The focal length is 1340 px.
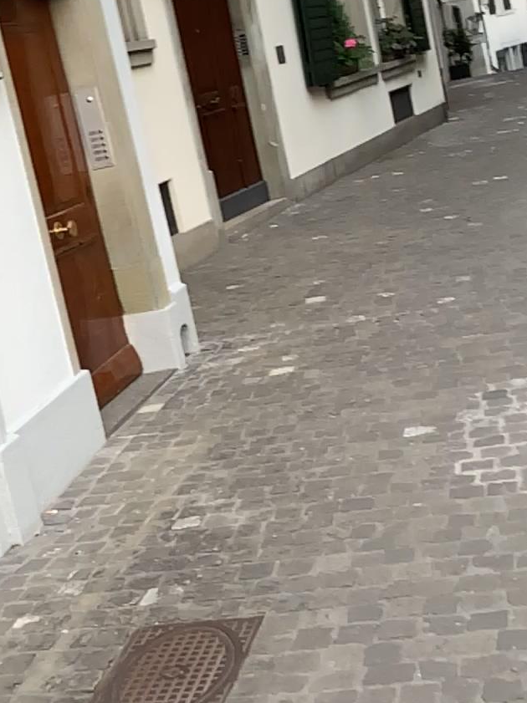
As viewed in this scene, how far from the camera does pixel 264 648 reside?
3.30 metres

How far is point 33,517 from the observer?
4.51 meters

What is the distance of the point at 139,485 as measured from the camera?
185 inches

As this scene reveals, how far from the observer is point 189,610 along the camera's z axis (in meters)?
3.60

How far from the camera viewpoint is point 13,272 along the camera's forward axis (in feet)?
15.6

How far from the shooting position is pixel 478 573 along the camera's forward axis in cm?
347
